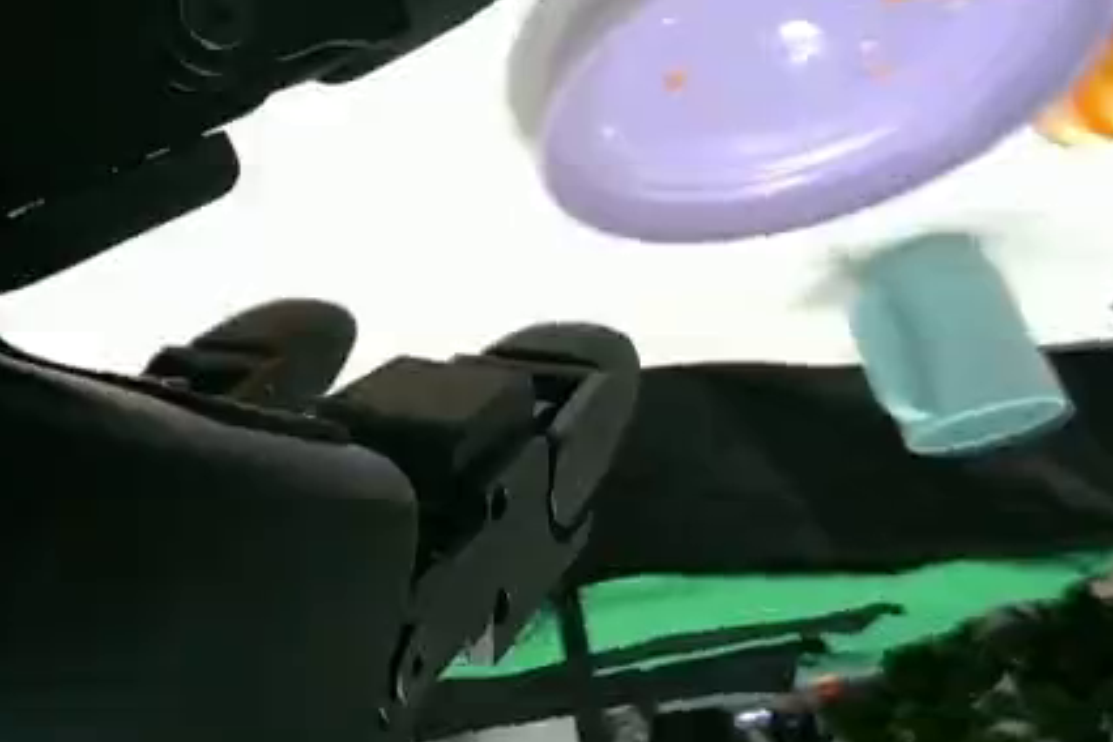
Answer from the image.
Would you be wrong to say the light blue mug is in neither the centre nor the left of the picture?
Answer:
No
Would swinging the camera left bring the lilac plate near (853, 37) closer to the middle of the image?
Answer:
No
Suppose the light blue mug gets flicked horizontally so it leaves the picture as soon as possible. Does it go left or right?
Answer:
Right
